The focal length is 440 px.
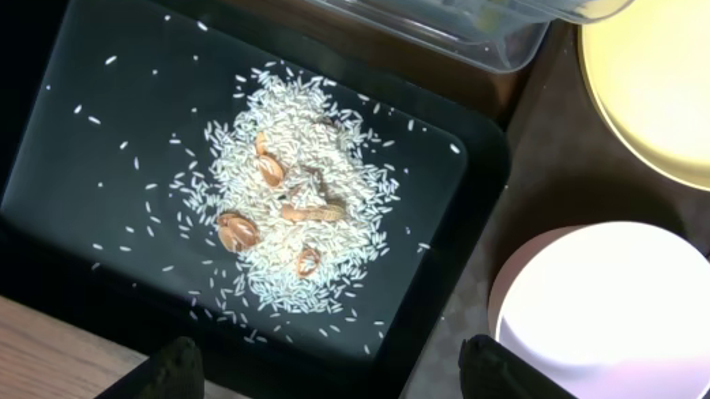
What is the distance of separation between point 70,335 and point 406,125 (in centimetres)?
25.0

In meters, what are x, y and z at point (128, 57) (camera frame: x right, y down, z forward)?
(-0.132, -0.083, 0.249)

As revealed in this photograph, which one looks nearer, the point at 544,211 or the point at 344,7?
the point at 344,7

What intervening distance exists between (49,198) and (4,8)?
0.106 meters

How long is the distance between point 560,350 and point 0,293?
325 mm

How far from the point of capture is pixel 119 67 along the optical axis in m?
0.250

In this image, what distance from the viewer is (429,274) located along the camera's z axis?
0.269 metres

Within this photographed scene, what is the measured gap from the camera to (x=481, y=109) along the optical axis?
266 millimetres

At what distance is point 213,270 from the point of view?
26.6 centimetres

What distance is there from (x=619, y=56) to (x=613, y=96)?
22mm

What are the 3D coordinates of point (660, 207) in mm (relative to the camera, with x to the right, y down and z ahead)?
(184, 5, 277)

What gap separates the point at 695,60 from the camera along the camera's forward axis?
0.266 m

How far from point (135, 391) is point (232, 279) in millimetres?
207

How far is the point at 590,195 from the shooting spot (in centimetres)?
27.4

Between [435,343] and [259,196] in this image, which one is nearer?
[259,196]

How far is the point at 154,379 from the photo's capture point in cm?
7.1

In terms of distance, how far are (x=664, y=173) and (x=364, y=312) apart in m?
0.191

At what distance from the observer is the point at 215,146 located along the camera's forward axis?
0.257m

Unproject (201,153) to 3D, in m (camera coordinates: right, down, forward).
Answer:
(-0.091, -0.027, 0.257)

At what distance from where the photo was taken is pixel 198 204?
0.260 metres
